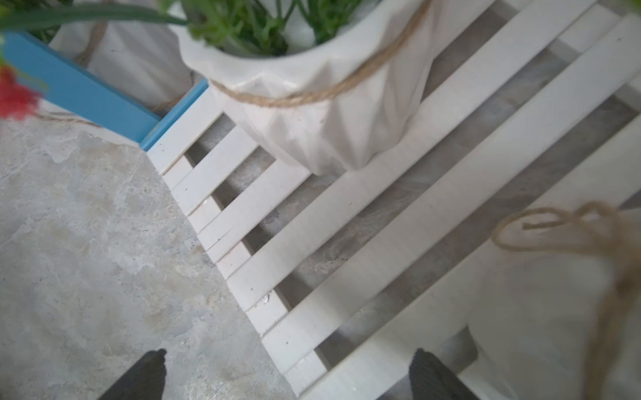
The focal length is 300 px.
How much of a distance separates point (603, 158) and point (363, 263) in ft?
0.361

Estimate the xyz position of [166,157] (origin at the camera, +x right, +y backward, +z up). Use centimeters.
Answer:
(-10.2, -18.3, 2.6)

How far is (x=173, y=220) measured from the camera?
196 mm

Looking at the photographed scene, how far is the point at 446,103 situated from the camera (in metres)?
0.156

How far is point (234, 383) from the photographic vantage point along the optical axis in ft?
0.559

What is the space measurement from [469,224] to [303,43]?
0.369 ft

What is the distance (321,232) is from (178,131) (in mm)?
112

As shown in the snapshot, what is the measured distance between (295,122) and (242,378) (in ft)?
0.474

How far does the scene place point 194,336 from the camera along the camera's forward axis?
0.589ft

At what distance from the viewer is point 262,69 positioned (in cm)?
8.5

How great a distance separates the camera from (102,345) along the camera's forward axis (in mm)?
193

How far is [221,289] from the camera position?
0.594 feet

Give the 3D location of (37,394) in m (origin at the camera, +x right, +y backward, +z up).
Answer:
(-0.210, -0.198, -0.135)

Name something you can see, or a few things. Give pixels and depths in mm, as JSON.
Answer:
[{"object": "shelved orange-red plant", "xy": [324, 100], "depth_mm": 93}]

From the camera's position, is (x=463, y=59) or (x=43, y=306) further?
(x=43, y=306)

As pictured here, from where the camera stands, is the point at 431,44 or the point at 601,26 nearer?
the point at 431,44

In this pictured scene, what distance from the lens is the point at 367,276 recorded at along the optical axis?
152 mm

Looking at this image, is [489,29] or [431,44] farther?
[489,29]
